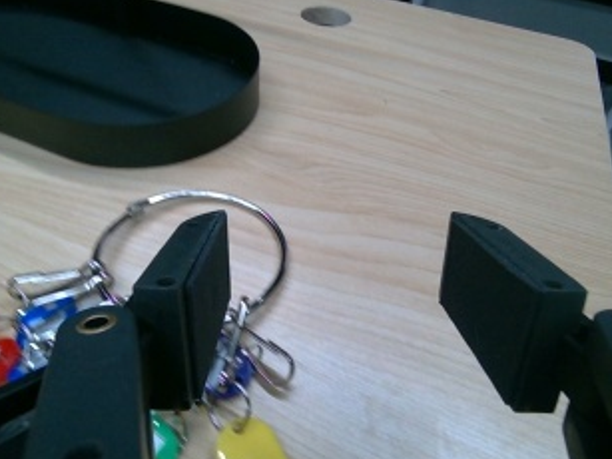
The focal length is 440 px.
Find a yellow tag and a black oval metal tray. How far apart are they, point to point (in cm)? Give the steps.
Yellow tag: at (250, 450), depth: about 14.4 cm
Black oval metal tray: at (106, 74), depth: about 31.2 cm
Difference across the image: about 22.2 cm
Depth difference = 31.2 - 14.4 = 16.8 cm
Total distance = sqrt(difference across the image^2 + depth difference^2) = sqrt(22.2^2 + 16.8^2) = 27.8 cm
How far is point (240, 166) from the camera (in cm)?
25.5
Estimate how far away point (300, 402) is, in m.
0.16
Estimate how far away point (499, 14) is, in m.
1.43
